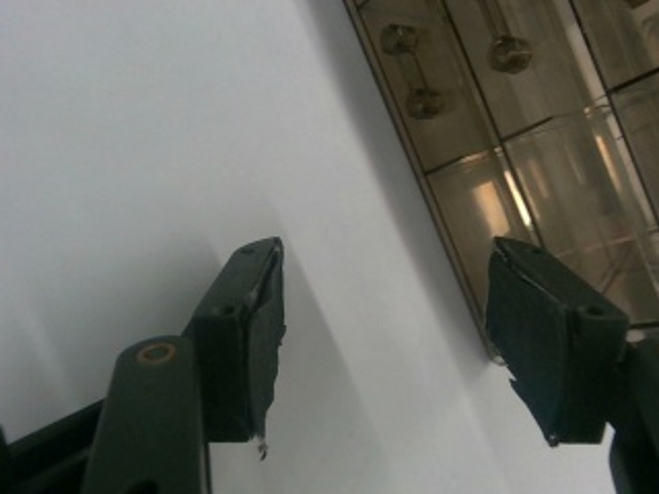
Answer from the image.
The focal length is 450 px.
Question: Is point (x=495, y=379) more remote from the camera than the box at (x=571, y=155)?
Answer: yes

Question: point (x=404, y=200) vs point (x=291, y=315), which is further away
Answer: point (x=404, y=200)

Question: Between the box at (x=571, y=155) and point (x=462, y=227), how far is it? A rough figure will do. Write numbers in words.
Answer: forty-five millimetres

